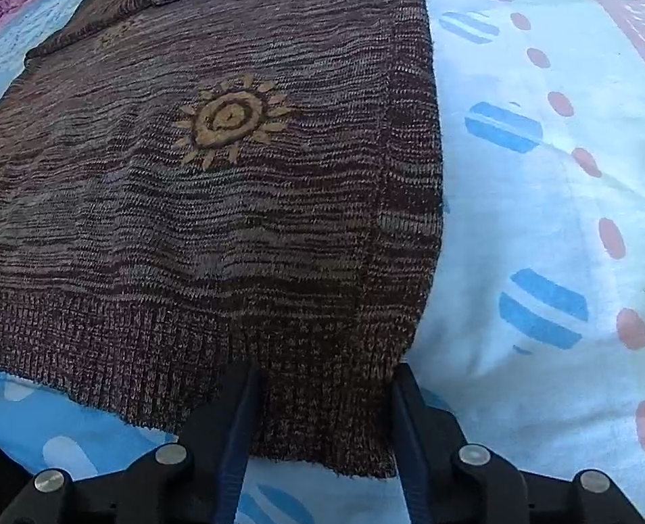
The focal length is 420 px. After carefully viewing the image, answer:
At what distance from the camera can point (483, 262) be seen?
0.413ft

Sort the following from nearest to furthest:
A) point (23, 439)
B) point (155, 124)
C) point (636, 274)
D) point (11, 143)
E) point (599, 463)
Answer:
point (599, 463), point (636, 274), point (23, 439), point (155, 124), point (11, 143)

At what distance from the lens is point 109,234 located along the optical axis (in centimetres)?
16.1

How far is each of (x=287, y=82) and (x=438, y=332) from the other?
12.9 cm

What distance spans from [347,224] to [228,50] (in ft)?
0.468

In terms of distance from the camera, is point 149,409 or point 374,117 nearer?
point 149,409

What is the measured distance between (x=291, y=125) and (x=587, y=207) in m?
0.118

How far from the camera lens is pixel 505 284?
12.1cm

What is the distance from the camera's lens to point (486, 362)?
0.375ft

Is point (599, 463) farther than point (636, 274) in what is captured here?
No

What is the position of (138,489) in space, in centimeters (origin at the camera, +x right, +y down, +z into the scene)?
(-3.3, 4.1, 6.1)

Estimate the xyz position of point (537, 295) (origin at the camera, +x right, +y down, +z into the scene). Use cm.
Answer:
(6.7, 1.0, 11.7)

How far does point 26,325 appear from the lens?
0.156 metres

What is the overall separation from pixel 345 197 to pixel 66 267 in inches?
4.89

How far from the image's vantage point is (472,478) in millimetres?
67

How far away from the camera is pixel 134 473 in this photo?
6.5 centimetres

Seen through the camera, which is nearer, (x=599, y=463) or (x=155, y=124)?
(x=599, y=463)

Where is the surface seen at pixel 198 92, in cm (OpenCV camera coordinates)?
(-6.2, -8.5, 19.0)

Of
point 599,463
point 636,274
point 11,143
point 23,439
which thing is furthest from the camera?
point 11,143

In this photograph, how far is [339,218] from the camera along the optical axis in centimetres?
14.0

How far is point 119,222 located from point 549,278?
0.163 metres

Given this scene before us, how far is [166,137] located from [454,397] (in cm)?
16.0

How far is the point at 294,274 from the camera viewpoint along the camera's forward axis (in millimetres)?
134
